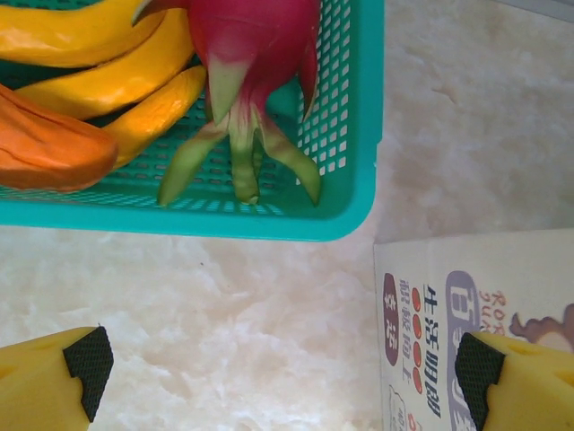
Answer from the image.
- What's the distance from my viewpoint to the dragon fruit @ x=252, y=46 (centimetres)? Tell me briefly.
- From the lens, the dragon fruit @ x=252, y=46 is about 22 centimetres away.
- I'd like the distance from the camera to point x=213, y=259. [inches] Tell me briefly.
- Point x=213, y=259 appears at a camera distance of 12 inches.
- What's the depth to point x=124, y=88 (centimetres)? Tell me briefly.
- The camera sees point x=124, y=88 at a depth of 26 centimetres.
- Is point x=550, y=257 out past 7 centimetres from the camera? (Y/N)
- Y
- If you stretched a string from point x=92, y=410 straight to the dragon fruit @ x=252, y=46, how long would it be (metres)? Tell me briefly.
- Point x=92, y=410 and the dragon fruit @ x=252, y=46 are 0.21 metres apart.
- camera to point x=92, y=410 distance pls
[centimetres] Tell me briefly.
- Point x=92, y=410 appears at a camera distance of 9 centimetres.
